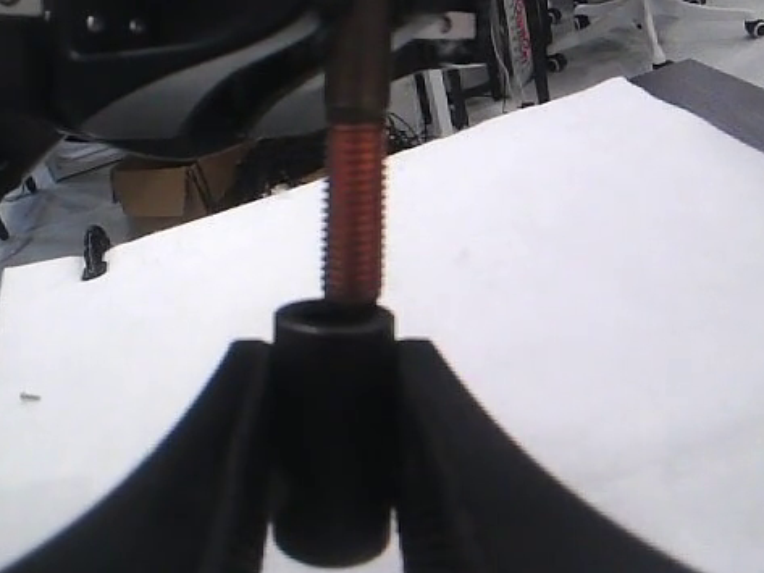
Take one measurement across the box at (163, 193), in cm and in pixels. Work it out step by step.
Real size ~ 32.8 cm
Edge pixels: (115, 200), (232, 185)
Apparent size = sqrt((232 - 115)**2 + (200 - 185)**2) = 118 px
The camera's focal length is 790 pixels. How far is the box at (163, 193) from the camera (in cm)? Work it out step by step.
Distance = focal length * real size / apparent size = 790 * 32.8 / 118 = 219.6 cm
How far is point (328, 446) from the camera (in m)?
0.10
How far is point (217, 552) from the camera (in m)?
0.07
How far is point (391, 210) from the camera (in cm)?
64.2
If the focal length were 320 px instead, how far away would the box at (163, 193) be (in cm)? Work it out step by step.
Distance = focal length * real size / apparent size = 320 * 32.8 / 118 = 88.9 cm
